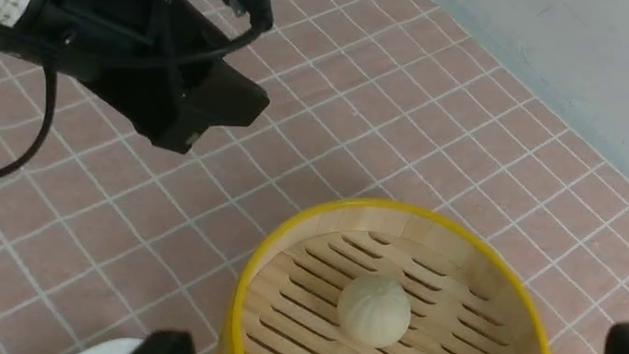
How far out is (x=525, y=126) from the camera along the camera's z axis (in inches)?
32.84

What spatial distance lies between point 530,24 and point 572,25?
5.0 cm

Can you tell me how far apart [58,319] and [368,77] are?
379mm

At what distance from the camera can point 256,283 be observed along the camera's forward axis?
62.3cm

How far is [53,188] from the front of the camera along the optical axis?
677 millimetres

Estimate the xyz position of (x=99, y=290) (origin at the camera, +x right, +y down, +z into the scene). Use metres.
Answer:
(-0.155, 0.082, 0.628)

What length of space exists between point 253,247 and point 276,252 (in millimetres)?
54

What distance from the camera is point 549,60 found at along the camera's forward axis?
825 mm

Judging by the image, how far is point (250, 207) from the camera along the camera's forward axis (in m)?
0.70

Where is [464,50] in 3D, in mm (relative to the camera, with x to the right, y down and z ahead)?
(159, -134, 893)

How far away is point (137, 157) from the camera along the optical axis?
0.71 m

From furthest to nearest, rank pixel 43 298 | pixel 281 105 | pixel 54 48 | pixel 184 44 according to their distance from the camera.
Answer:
1. pixel 281 105
2. pixel 43 298
3. pixel 184 44
4. pixel 54 48

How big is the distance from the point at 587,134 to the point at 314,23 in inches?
11.63

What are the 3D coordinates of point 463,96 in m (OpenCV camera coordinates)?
(0.149, -0.081, 0.845)

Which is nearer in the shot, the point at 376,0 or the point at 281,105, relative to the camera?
the point at 281,105

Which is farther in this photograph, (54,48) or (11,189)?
(11,189)

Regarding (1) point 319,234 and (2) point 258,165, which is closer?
(1) point 319,234

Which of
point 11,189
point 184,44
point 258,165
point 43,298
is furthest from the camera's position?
point 258,165

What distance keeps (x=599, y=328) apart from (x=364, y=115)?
0.28 metres

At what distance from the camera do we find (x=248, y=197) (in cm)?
70.9

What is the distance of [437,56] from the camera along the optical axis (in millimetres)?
877

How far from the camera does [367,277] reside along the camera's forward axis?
0.61 meters

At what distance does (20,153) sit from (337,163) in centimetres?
26.1
